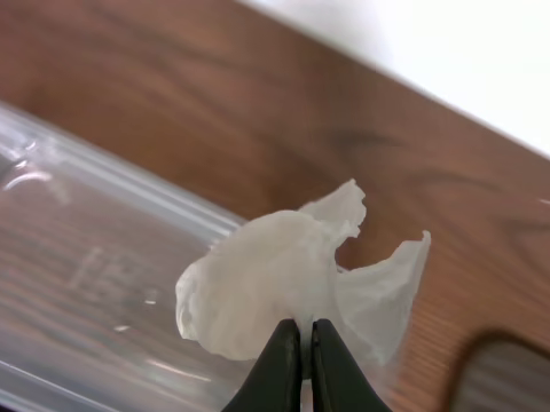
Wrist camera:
[request] how far between point [77, 256] and point [213, 395]
Give it in meters.
[reply] 0.15
[request] Please estimate how far point [280, 158] lies from point [78, 196]. Give it in meters.
[reply] 0.17
[request] What's the 3D distance point [23, 60] to point [83, 160] (meters)?
[reply] 0.11
[request] Estimate the camera's range to point [280, 158]. Give it in meters.
[reply] 0.35
[request] Would you say point [77, 256] lies more than 0.1 meters from where the camera is? Yes or no?
[reply] yes
[request] Which is nearer to us in this shot, point [213, 395] or point [175, 89]?
[reply] point [213, 395]
